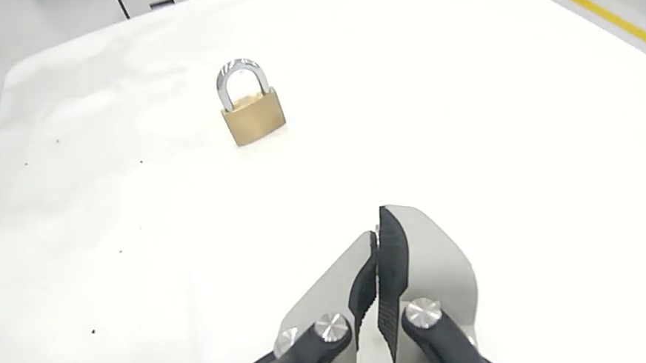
- Distance of the brass padlock at (254, 115) from the lens (inches)? No need to be exact. Digits only.
= 11
